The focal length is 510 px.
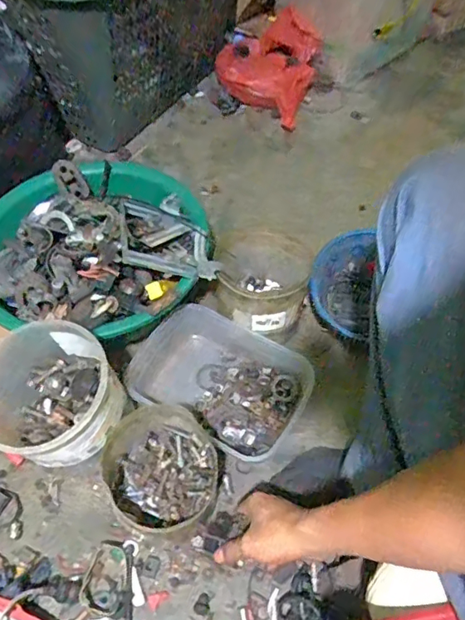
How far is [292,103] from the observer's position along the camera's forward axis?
1.067 metres

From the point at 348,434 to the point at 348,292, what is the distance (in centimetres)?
21.9

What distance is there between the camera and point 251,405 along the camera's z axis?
73.1 cm

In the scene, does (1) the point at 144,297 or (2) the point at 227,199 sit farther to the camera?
(2) the point at 227,199

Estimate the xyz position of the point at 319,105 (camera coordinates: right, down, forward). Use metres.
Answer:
(0.180, -0.425, 1.074)

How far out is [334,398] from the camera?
0.753 metres

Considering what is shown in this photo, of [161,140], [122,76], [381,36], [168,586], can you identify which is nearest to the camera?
[168,586]

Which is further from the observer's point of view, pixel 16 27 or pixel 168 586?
pixel 16 27

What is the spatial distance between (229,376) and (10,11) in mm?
686

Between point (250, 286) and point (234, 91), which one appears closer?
point (250, 286)

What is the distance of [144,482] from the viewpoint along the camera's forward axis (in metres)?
0.628

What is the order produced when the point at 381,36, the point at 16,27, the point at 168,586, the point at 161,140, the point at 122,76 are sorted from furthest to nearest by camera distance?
the point at 381,36 → the point at 161,140 → the point at 122,76 → the point at 16,27 → the point at 168,586

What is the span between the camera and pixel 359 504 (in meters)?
0.431

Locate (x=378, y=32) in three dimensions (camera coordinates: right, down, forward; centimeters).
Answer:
(35.7, -67.6, 126.8)

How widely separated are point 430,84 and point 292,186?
33.8 centimetres

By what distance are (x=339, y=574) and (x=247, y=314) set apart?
35.9 cm

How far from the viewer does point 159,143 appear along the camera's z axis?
3.481ft

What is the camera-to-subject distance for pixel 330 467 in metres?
0.711

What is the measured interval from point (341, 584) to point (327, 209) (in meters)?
0.697

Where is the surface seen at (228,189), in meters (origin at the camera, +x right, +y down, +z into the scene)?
(-0.008, -0.260, 1.120)

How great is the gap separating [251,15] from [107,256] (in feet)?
2.677

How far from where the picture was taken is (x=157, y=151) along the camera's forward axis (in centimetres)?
106.6

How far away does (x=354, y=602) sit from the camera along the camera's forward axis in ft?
1.925
